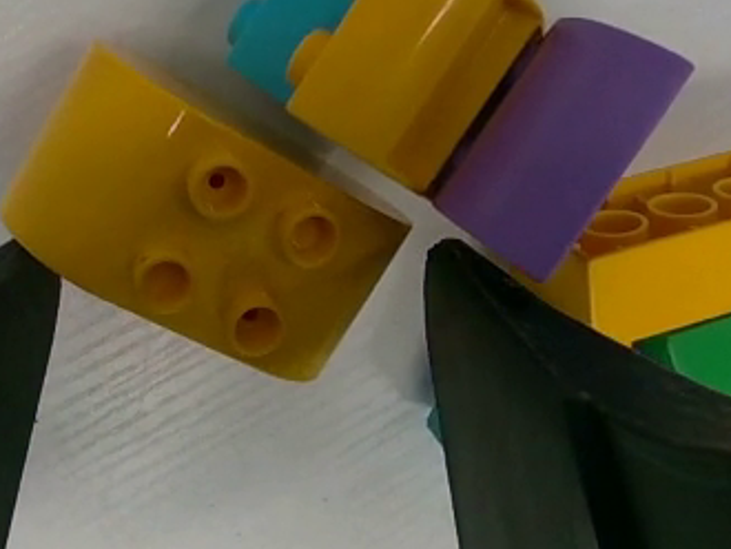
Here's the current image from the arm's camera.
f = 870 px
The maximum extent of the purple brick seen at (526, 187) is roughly 0.032 m.
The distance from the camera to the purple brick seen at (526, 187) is 0.109 m.
